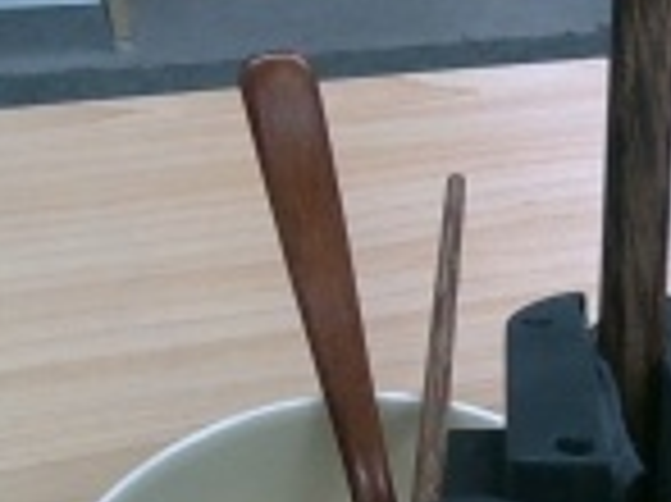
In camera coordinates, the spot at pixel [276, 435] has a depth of 209 mm.
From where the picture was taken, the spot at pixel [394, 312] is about 325 mm away.
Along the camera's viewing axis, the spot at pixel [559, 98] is 413 mm out.
